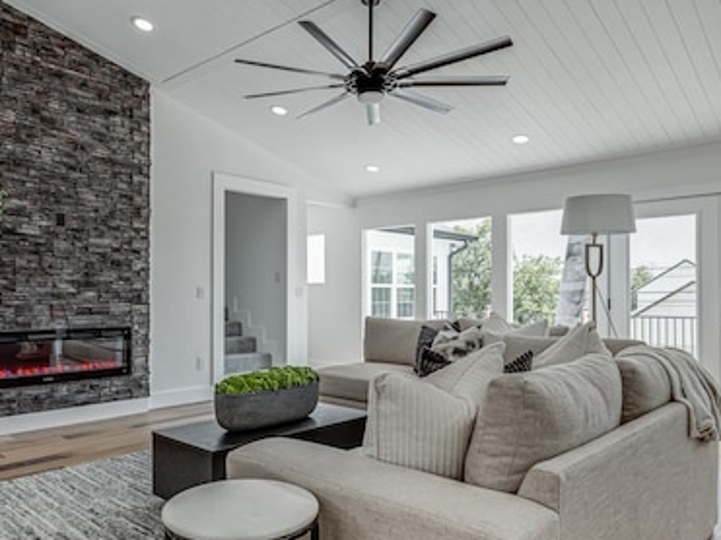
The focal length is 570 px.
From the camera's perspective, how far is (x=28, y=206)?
4311mm

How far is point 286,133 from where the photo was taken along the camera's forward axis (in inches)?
233

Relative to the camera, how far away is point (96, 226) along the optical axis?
4.74 metres

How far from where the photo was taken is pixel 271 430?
282 cm

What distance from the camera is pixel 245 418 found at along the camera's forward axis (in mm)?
2702

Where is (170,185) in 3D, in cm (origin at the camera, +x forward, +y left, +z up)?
(540, 185, 81)

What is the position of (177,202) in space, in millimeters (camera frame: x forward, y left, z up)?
(5447, 1793, 646)

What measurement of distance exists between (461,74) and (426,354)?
2133mm

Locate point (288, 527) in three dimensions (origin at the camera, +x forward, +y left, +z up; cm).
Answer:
(127, 17, -59)

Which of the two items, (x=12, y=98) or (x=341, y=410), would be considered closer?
(x=341, y=410)

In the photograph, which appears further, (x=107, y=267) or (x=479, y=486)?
(x=107, y=267)

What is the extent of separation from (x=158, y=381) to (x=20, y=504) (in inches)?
98.9

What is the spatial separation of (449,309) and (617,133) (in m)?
2.79

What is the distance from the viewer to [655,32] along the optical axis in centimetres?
376

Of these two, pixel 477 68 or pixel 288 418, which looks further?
pixel 477 68

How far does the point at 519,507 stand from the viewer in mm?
1323

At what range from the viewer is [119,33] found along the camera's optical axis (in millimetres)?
4550

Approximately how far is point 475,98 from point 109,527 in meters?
4.01

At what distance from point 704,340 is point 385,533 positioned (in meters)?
4.75

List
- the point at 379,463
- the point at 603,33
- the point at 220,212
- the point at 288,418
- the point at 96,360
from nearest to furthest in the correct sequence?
1. the point at 379,463
2. the point at 288,418
3. the point at 603,33
4. the point at 96,360
5. the point at 220,212

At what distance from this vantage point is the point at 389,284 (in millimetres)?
7850

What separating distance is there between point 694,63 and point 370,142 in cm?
282

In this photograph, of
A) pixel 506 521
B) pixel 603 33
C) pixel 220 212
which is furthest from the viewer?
pixel 220 212
